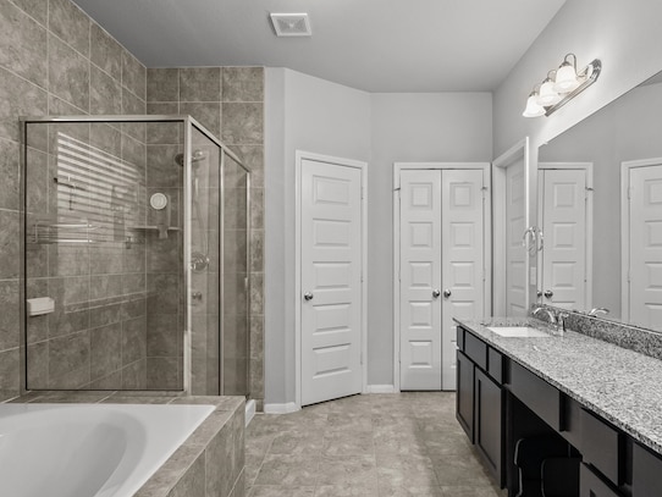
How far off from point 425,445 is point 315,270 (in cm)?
156

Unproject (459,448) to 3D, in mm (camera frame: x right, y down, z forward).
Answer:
(832, 1292, 2454)

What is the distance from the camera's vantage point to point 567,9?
7.57 feet

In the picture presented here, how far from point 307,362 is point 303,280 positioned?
687 mm

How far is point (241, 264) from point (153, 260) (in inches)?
37.6

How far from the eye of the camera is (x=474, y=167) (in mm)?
3550

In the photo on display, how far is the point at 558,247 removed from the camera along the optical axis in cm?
224

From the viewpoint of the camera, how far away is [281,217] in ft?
10.6

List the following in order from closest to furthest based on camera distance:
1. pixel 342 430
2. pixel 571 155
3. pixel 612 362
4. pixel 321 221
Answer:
pixel 612 362 < pixel 571 155 < pixel 342 430 < pixel 321 221

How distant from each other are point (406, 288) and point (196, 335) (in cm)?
201

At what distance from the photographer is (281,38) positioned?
2.84 metres

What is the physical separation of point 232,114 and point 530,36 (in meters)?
2.25

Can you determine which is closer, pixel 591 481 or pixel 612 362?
pixel 591 481

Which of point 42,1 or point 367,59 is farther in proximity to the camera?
point 367,59

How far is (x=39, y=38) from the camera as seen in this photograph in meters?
2.22

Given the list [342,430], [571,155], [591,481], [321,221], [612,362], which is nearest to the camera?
[591,481]

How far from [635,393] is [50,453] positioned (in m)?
2.10

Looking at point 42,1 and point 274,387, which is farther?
point 274,387

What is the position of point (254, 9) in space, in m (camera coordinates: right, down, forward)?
(-0.46, -1.47, 2.52)

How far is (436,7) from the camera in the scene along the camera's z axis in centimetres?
243

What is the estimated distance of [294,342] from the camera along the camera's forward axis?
3.23m

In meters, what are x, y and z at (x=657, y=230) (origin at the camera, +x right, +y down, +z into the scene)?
(1.28, -0.07, 1.49)

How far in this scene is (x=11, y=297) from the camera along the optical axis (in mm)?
1952
